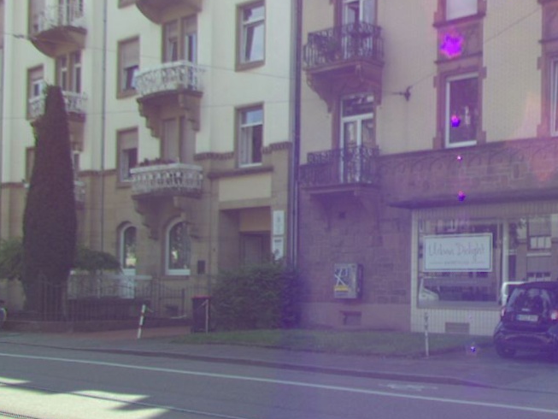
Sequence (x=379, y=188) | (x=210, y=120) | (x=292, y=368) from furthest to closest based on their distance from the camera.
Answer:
(x=210, y=120) > (x=379, y=188) > (x=292, y=368)

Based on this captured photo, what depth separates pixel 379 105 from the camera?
83.4 ft

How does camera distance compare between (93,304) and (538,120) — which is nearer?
(538,120)

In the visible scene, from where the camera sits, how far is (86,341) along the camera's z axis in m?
25.6

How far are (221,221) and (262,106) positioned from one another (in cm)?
411

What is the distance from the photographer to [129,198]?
3526 cm

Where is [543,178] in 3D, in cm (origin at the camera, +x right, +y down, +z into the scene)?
(665, -81, 2089)

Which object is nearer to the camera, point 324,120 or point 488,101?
point 488,101

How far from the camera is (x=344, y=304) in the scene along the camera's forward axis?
84.2ft

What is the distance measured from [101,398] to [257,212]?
17.3 m

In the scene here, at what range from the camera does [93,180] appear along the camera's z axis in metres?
36.7

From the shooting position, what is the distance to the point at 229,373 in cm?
1679

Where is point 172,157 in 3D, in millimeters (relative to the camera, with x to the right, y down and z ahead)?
(-3725, -1800, 32917)

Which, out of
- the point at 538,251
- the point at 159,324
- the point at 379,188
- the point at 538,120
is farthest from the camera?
the point at 159,324

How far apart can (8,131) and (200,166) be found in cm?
1476

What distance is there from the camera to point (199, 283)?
30.7 meters

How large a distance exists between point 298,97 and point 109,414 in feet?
62.2

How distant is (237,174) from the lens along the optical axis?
30414mm

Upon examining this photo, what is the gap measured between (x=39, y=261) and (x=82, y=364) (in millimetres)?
10201

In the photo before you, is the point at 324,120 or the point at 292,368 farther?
the point at 324,120

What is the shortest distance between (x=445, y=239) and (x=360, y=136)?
4.55m

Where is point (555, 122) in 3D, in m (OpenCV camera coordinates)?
(7.01, -2.19, 21.10)

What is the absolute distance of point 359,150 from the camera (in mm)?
26286
